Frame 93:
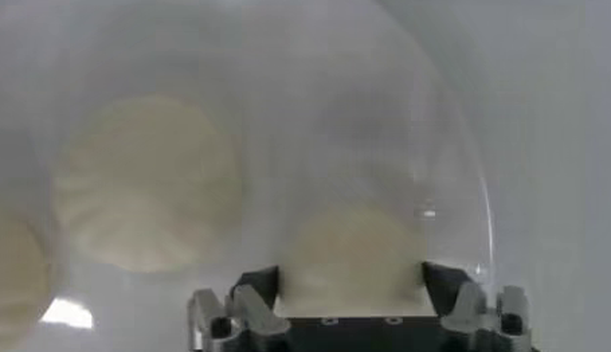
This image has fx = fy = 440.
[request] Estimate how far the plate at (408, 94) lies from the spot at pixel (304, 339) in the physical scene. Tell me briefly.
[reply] Just about 13.3 centimetres.
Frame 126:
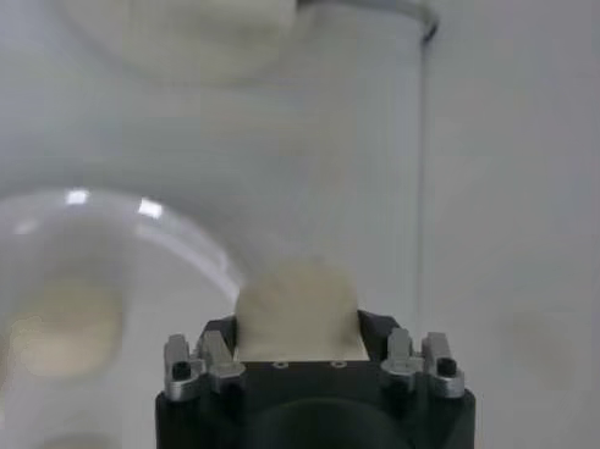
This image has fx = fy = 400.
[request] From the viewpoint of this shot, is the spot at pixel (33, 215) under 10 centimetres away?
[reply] no
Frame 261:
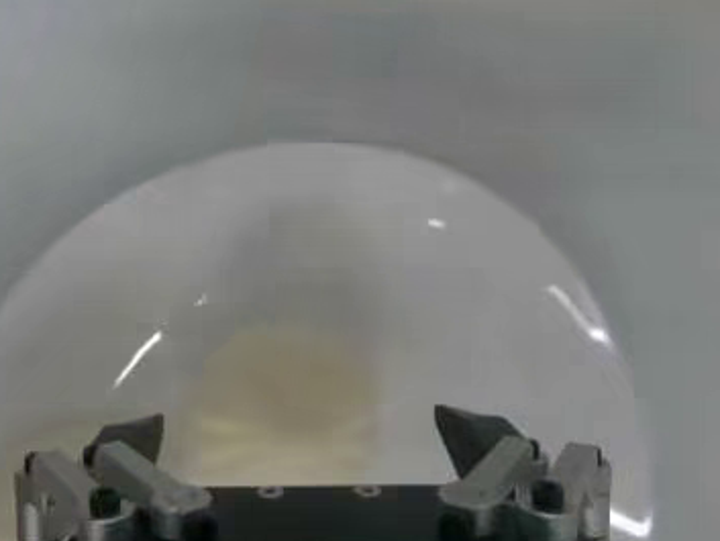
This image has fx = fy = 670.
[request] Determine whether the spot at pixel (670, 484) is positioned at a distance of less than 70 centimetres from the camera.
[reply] yes
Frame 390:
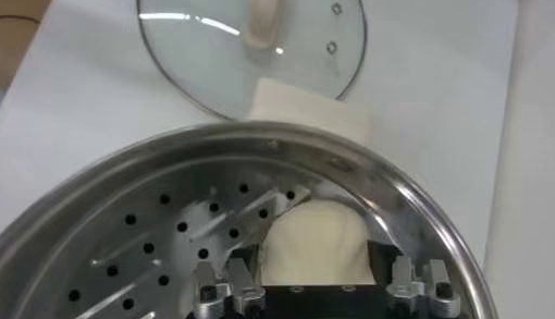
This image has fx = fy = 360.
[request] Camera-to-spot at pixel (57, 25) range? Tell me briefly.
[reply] Approximately 39.3 centimetres.
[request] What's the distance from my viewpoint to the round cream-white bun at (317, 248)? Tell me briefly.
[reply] 21.9 centimetres from the camera.
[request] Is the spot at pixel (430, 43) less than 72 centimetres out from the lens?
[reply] yes
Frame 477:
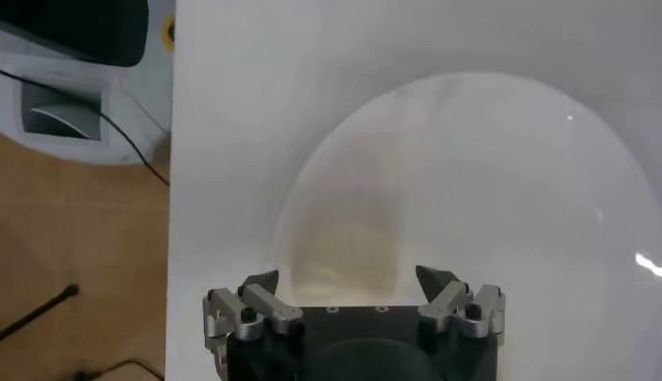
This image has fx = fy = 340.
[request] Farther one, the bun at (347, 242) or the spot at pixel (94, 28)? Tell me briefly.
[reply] Probably the spot at pixel (94, 28).
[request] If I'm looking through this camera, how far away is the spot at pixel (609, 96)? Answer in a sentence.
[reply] The depth is 28.2 centimetres.
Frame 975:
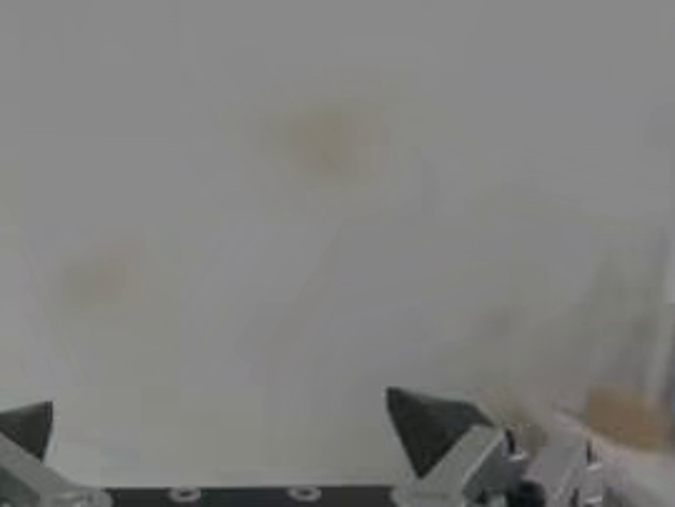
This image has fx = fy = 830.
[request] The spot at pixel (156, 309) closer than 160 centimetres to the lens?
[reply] yes
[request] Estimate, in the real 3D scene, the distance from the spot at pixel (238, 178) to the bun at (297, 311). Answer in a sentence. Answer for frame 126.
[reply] That's roughly 20.7 centimetres.
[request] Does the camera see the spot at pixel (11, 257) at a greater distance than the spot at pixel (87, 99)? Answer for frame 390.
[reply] no
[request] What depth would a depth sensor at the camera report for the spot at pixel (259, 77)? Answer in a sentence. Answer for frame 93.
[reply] It's roughly 21.6 centimetres from the lens.
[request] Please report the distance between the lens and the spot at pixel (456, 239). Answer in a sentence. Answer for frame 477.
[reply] The spot at pixel (456, 239) sits about 27.3 centimetres away.
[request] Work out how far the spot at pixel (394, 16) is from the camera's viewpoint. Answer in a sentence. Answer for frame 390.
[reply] Its depth is about 49.4 centimetres.
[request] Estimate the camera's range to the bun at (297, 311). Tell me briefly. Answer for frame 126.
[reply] 22.3 centimetres.
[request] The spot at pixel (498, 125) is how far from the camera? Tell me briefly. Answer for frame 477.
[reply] 26.5 centimetres, roughly.
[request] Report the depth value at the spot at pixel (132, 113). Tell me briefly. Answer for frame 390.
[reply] Roughly 39.5 centimetres from the viewpoint.
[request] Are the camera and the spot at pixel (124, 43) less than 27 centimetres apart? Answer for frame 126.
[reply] no
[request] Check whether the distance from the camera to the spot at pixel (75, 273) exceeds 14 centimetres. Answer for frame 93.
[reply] yes
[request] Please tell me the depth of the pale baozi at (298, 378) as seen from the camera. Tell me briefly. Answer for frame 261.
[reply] Maybe 29.0 centimetres.
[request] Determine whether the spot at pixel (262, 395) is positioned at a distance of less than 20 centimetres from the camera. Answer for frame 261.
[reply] no
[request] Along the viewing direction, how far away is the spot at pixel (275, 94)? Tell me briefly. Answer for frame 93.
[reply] Depth: 21.9 centimetres.
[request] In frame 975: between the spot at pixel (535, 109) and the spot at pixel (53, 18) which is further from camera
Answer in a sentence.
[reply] The spot at pixel (535, 109) is more distant.
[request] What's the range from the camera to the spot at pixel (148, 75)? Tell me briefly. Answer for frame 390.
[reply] Depth: 40.6 centimetres.
